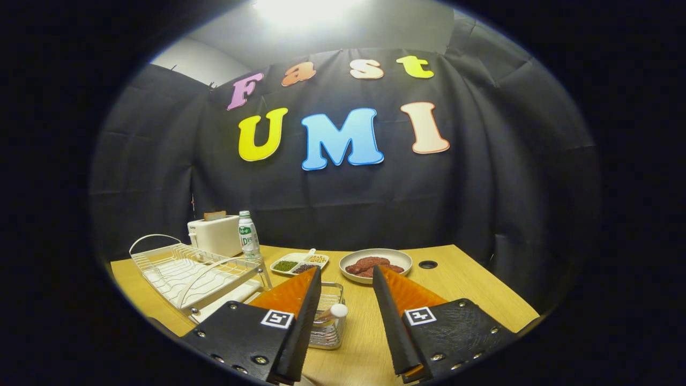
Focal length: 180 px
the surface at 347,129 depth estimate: 70.7 cm
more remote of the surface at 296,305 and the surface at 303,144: the surface at 303,144
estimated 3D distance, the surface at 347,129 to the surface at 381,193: 35.1 cm
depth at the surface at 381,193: 68.3 cm
